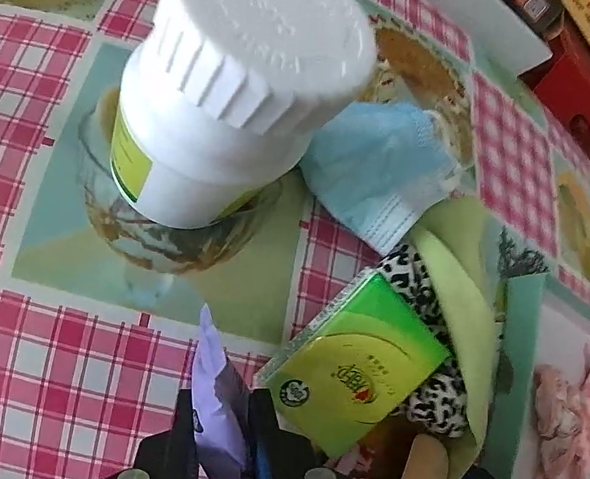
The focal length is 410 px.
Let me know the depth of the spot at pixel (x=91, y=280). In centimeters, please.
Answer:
13.8 centimeters.
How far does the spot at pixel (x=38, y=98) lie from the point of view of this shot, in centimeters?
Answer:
13.9 centimeters.
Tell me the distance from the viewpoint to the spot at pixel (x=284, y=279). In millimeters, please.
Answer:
176 millimeters.
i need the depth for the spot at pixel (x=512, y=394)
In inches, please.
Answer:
8.3 inches.
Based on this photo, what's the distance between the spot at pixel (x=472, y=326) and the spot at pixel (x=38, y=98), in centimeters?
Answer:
20.9 centimeters.
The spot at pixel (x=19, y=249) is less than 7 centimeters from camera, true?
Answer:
No.
